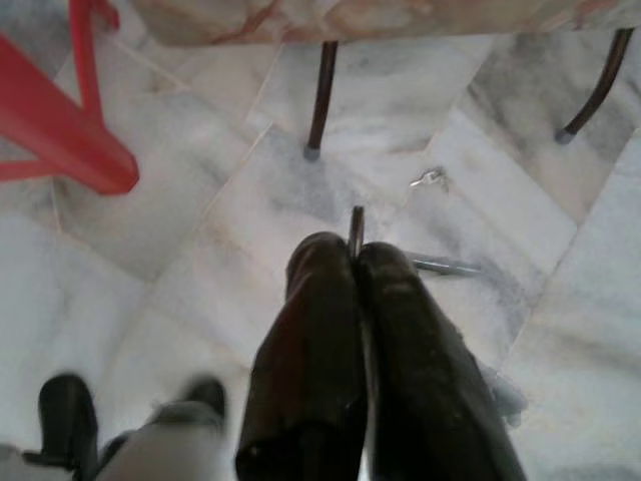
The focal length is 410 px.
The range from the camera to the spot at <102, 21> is 27 inches.
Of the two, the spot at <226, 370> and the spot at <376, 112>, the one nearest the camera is the spot at <226, 370>.
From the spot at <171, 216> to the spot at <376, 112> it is 16 inches.
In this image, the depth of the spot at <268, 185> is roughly 27 inches.
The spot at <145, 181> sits 26 inches from the camera.
